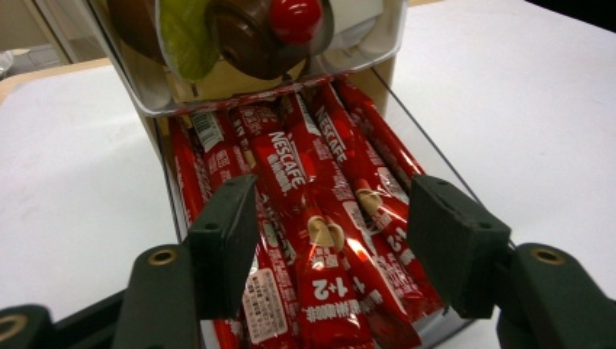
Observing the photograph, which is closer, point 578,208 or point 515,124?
point 578,208

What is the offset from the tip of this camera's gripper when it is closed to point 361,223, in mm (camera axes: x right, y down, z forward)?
(14, 14, 26)

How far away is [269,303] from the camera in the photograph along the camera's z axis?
119 mm

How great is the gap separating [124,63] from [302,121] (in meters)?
0.082

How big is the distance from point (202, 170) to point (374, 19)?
107 mm

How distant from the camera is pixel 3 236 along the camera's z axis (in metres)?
0.216

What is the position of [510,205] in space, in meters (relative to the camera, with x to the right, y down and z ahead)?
(0.138, 0.021, 0.214)

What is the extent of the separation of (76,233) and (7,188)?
0.298 ft

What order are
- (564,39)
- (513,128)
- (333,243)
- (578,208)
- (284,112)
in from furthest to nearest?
(564,39)
(513,128)
(578,208)
(284,112)
(333,243)

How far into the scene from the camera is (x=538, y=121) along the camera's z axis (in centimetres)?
27.6

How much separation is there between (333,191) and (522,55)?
0.349 metres

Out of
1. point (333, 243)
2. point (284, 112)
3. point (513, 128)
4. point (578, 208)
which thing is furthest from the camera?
point (513, 128)

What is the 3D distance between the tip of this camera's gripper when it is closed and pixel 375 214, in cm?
3.6

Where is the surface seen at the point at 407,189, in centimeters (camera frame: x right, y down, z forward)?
(4.7, 0.7, 15.0)

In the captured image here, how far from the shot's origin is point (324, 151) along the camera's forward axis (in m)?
0.158

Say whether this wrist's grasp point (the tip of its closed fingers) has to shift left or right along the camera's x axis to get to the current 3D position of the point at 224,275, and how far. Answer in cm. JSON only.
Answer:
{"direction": "left", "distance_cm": 2.8}

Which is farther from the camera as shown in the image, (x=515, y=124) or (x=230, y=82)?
(x=515, y=124)

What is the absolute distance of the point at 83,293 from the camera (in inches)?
7.23

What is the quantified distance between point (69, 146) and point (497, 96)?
0.405 metres

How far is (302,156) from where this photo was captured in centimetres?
15.7

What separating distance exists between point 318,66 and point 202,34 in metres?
0.049

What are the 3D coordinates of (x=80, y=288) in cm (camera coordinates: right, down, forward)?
(-13.5, 6.8, 18.6)

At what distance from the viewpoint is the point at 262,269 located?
0.127 m

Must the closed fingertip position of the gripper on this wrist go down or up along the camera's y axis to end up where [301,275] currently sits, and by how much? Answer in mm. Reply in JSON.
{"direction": "down", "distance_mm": 31}

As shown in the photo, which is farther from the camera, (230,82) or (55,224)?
(55,224)

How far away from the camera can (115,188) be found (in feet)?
0.795

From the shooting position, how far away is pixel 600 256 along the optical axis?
186 millimetres
